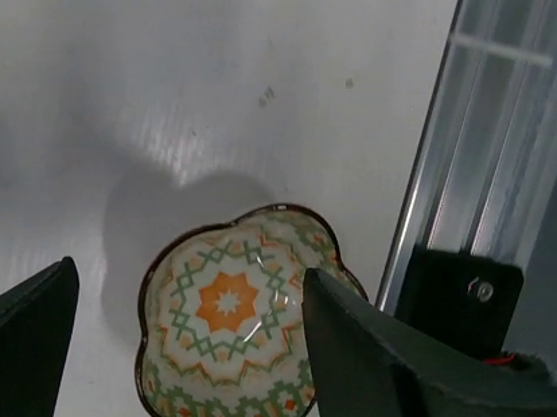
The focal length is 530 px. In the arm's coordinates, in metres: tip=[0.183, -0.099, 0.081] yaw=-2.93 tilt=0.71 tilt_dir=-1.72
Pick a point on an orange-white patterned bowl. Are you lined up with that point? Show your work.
Orange-white patterned bowl: pixel (222, 354)
Where the gripper would land if it went straight down: (146, 219)
Offset right in the image ≈ 0.029 m
Offset up in the image ≈ -0.058 m
Image right, in the arm's axes = (cos(yaw), sin(yaw)) = (cos(-2.93), sin(-2.93)) = (-0.978, -0.210)
Image up, in the arm's axes = (-sin(yaw), cos(yaw)) = (0.210, -0.978)
Move = offset right × image right + offset up × image up = 0.029 × (-0.978, -0.210) + (-0.058) × (0.210, -0.978) = (-0.041, 0.051) m
Goal = tip + move = (0.183, -0.099) + (-0.041, 0.051) = (0.142, -0.048) m
Length of the move = √((-0.041)² + 0.051²) = 0.065 m
Lined up (within 0.02 m)? 0.065 ≥ 0.02, so no
